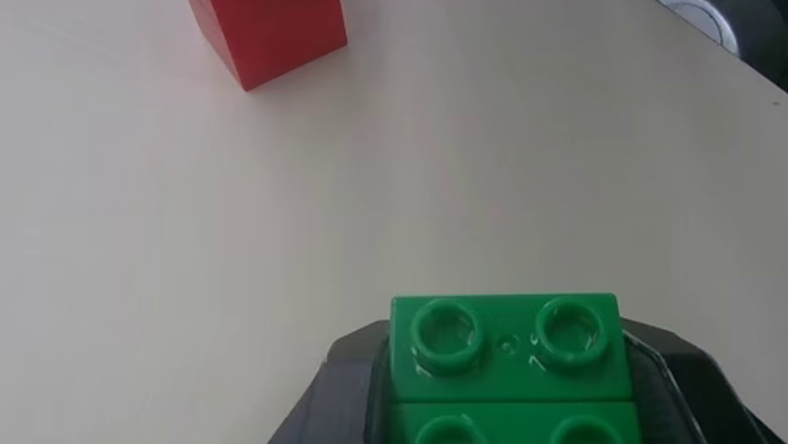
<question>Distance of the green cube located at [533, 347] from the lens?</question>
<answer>The green cube located at [533, 347] sits about 8.3 centimetres away.</answer>
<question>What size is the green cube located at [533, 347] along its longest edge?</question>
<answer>I'd put the green cube located at [533, 347] at 3.1 centimetres.</answer>
